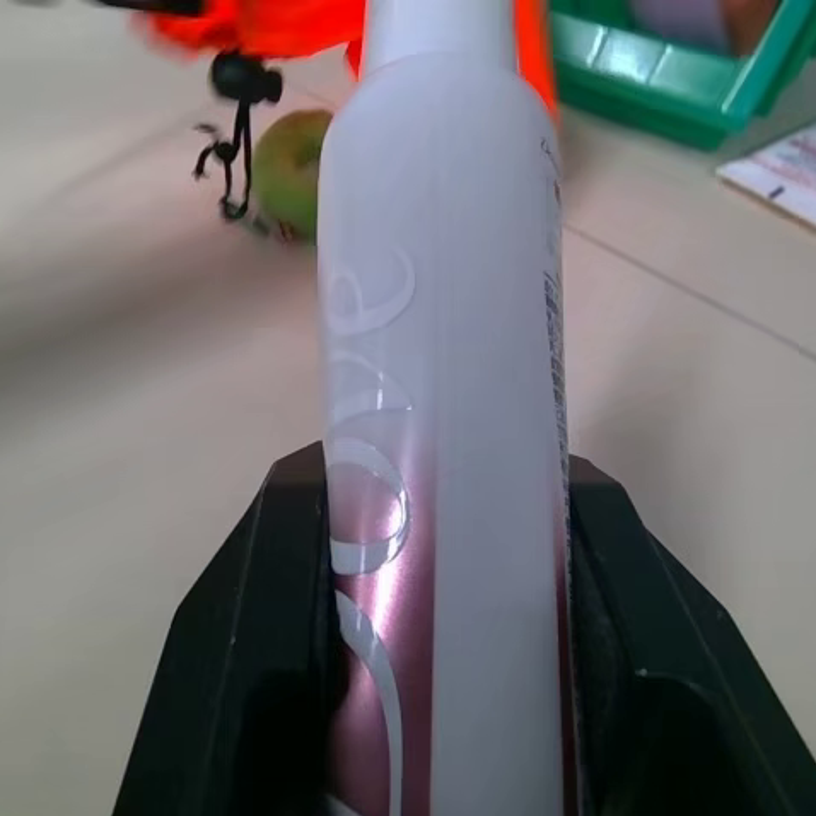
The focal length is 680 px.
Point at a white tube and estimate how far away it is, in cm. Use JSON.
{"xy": [439, 188], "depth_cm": 7.4}
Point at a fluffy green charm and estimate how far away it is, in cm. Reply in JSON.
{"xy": [287, 149], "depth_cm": 26.0}
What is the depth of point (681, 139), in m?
0.33
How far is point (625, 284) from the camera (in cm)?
27.3
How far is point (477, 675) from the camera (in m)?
0.06
